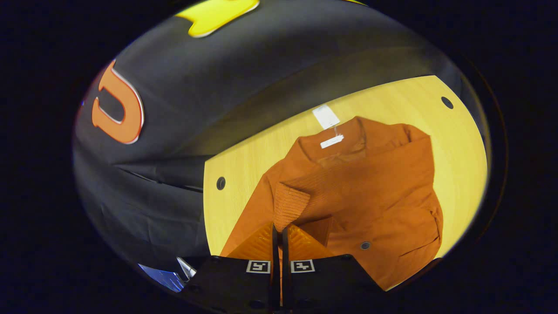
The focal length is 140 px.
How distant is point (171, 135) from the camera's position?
0.30 m

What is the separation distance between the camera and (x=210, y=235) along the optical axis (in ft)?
1.45

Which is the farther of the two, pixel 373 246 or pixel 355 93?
pixel 355 93

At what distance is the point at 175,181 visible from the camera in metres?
0.59

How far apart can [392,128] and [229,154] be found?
544 millimetres

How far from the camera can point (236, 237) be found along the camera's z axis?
375mm

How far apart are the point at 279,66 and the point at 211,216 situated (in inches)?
23.34

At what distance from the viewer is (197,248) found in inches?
29.79

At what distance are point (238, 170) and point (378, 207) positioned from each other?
434 millimetres

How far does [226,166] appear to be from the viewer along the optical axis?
0.51 m

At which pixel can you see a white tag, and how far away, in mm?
[325, 116], 370 mm

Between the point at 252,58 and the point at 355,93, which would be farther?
the point at 355,93

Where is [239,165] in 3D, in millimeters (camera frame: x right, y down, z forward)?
(-145, 21, 480)

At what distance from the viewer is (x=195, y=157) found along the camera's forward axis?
1.873ft

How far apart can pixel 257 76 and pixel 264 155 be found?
0.883 ft

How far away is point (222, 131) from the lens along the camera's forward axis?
0.39 meters

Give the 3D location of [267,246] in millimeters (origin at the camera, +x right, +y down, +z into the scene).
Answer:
(-10, 76, 90)

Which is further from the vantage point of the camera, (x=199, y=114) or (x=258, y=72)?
(x=199, y=114)
